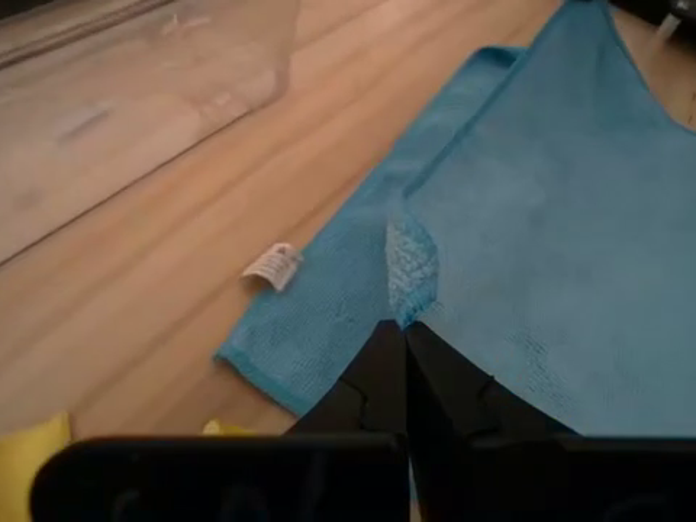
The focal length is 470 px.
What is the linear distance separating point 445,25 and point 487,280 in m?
0.221

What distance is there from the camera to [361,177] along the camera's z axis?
0.793 feet

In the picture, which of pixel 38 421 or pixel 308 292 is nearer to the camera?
pixel 38 421

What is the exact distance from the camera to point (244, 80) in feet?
0.895

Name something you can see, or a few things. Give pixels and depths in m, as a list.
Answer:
- small white tag [276, 264]: 0.201 m

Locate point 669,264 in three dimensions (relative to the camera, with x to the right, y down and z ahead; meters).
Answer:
(0.166, 0.002, 0.235)

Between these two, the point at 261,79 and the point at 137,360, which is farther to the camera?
the point at 261,79

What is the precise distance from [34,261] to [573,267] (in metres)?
0.240

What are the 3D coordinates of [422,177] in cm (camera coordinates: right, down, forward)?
(3.8, -4.3, 24.0)

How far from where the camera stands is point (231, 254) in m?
0.205

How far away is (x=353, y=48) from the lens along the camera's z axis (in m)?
0.307

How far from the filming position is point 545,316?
21.1 centimetres

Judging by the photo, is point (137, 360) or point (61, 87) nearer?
point (137, 360)

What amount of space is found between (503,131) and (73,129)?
0.745 ft

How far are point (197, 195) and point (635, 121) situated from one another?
266 mm

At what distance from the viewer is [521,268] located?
0.726ft

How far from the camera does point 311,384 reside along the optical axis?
176mm

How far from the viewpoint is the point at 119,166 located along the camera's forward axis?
0.736 feet
